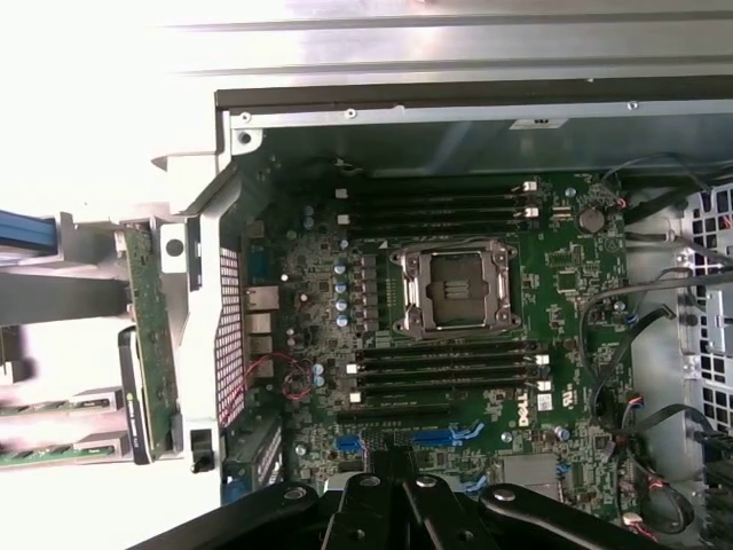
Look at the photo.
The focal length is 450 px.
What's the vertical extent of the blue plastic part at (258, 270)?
It's 3.1 cm tall.

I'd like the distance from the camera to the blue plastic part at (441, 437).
I'd say 35.2 cm.

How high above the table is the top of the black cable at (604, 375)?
It reaches 3.5 cm.

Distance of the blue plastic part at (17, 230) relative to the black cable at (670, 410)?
Best guess: 48.6 cm.

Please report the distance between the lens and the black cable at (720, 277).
I'd estimate 31.0 cm.

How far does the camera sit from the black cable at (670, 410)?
The black cable at (670, 410) sits about 34.1 cm away.

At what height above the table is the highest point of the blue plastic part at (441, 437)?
It reaches 2.2 cm.

